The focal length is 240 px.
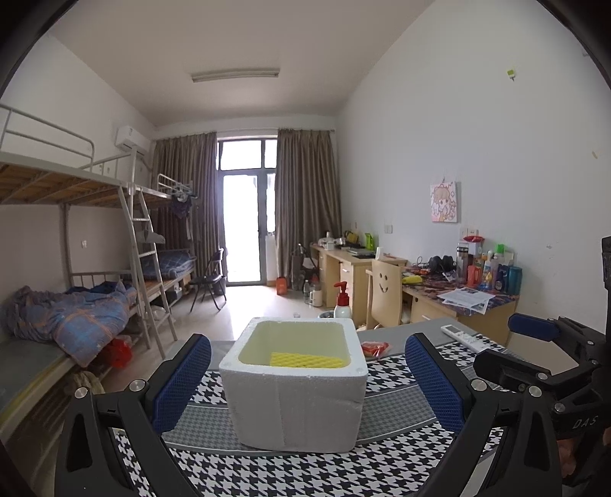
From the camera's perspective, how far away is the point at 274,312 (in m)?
2.894

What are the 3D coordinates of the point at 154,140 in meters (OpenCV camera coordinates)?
(-2.845, -2.322, 3.214)

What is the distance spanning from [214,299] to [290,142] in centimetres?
287.1

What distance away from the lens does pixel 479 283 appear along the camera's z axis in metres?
1.125

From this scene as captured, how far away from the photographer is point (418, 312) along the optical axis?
3.625 feet

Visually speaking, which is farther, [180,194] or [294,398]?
[180,194]

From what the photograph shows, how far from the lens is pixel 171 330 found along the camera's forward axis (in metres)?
2.002

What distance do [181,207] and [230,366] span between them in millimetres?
3014

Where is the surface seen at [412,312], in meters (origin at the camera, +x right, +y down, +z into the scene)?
(0.568, 0.251, 1.175)

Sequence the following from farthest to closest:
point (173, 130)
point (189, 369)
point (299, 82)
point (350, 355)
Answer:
point (173, 130)
point (299, 82)
point (350, 355)
point (189, 369)

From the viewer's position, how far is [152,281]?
7.964ft

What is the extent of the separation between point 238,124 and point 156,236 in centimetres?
287.7

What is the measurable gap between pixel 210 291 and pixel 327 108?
3.616 m

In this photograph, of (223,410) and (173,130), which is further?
(173,130)

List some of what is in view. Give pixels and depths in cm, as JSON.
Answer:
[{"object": "foam box", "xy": [296, 386], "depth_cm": 24.7}]

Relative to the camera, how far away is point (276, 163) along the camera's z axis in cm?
373.7

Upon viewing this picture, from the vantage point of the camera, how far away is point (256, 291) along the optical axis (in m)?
3.773

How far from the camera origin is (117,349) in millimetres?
1286
